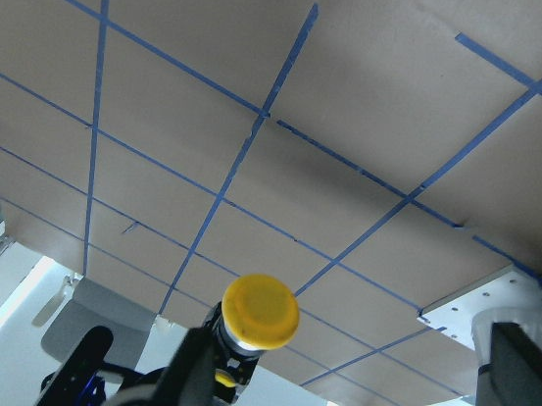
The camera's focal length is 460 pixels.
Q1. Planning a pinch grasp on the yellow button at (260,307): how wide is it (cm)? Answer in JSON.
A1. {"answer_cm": 4.7}

